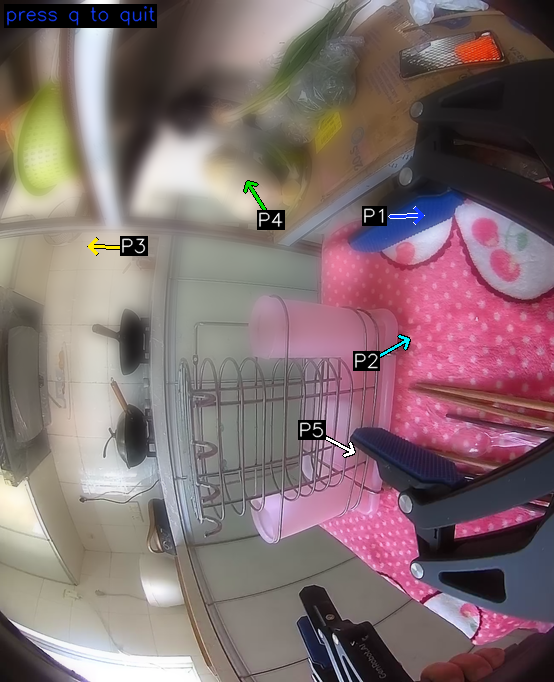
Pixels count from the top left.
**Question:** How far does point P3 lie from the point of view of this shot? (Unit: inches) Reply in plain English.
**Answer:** The camera is 47.4 in from point P3.

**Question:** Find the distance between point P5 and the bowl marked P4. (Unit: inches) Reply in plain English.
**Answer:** Approximately 17.7 in.

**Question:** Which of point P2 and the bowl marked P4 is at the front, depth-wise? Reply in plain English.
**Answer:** Point P2 sits closer.

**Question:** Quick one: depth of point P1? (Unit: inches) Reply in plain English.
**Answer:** The camera is 3.0 in from point P1.

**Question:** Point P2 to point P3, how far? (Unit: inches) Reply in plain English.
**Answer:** It comes to 66.9 in.

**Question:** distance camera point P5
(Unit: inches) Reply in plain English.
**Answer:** Point P5 sits about 11.8 in away.

